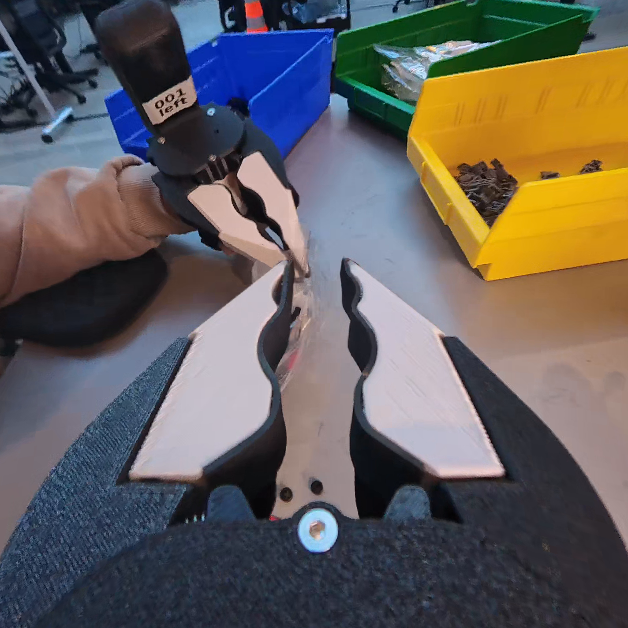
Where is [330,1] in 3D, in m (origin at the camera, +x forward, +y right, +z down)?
(2.286, 0.113, -2.080)

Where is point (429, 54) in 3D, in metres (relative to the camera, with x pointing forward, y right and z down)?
(0.540, 0.182, -0.410)

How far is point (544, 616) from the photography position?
4.4 centimetres

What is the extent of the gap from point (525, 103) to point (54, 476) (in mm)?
489

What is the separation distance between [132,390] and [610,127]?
555mm

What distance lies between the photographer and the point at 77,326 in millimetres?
306

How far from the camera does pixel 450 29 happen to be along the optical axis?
575mm

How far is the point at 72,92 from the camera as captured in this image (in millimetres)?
3017

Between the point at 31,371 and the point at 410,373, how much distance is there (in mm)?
347

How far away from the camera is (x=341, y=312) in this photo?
1.003ft

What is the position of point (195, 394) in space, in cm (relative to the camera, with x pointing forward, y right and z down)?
(7.9, -2.6, 1.7)

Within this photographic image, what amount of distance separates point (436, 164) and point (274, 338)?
317mm

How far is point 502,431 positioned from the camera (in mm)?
71

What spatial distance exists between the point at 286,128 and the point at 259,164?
254 mm

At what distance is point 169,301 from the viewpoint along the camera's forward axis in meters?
0.342

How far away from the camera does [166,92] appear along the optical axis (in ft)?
0.778

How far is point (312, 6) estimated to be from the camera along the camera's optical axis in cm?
222.9

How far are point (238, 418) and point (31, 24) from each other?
399.5 centimetres
